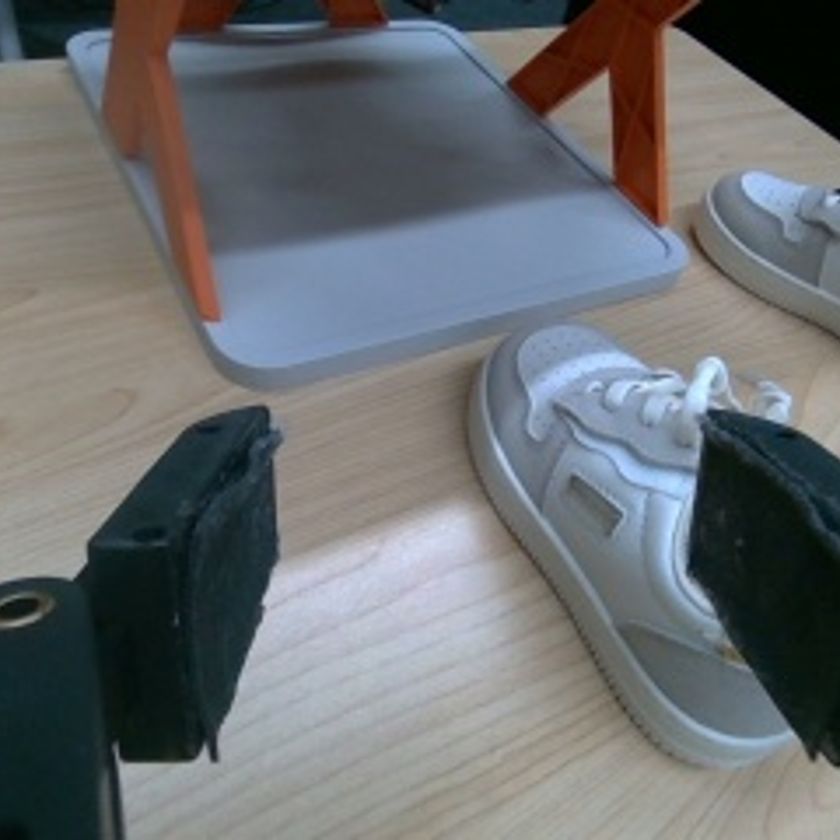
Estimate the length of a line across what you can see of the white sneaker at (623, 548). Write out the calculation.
True span ~ 14.2 cm
Edges: (587, 327), (656, 741)
Span in the image = sqrt((656 - 587)**2 + (741 - 327)**2) = 420 px
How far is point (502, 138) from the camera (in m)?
0.421
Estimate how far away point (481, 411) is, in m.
0.272
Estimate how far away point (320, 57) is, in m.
0.439
